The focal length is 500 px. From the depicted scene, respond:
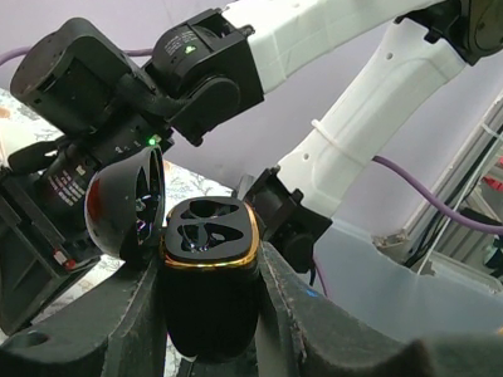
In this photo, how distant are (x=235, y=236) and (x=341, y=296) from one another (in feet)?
1.868

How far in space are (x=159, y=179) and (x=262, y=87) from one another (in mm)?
262

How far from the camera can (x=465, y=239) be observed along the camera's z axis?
2.927 feet

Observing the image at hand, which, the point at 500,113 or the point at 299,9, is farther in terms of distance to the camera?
the point at 500,113

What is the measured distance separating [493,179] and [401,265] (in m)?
0.781

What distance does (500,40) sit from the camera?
1.439 feet

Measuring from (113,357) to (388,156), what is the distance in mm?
772

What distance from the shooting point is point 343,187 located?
0.494 m

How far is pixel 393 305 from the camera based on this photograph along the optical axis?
70.1cm

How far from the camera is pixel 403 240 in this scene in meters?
0.825

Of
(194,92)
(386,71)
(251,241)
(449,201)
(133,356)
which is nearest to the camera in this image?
(133,356)

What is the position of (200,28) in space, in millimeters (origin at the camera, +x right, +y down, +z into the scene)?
(-39, -122, 373)

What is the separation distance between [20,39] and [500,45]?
2.196 feet

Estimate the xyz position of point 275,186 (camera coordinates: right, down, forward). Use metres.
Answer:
(0.024, -0.002, 0.504)

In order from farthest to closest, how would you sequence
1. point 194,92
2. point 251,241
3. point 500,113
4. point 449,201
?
point 449,201, point 500,113, point 194,92, point 251,241

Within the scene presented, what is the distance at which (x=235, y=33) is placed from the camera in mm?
356

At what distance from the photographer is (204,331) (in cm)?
11.9

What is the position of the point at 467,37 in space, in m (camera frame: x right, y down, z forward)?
(0.179, -0.126, 0.421)

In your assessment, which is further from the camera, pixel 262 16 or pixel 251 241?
pixel 262 16

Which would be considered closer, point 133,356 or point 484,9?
point 133,356

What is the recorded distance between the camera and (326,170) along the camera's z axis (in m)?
0.478

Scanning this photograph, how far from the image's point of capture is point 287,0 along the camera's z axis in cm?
37.2

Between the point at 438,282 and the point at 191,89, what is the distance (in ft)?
2.035
